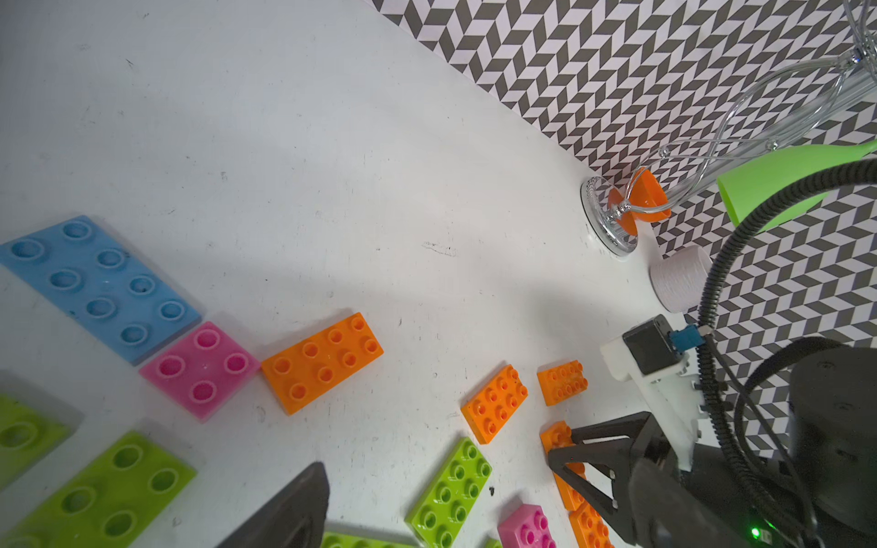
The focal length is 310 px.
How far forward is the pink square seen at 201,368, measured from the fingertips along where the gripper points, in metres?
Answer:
approx. 0.052 metres
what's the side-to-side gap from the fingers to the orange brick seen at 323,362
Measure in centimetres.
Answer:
8.3 centimetres to the left
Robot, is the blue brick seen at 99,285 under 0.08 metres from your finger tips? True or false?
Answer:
false
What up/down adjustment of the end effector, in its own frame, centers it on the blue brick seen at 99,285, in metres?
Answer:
0.026 metres up
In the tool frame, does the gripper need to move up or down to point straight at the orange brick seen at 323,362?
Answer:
down
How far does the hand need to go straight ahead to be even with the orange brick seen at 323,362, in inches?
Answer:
approx. 3.4 inches
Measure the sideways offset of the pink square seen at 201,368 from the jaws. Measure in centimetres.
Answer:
12.4 centimetres to the left
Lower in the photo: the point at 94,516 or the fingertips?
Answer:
the point at 94,516
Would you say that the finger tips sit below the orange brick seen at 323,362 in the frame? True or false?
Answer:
true
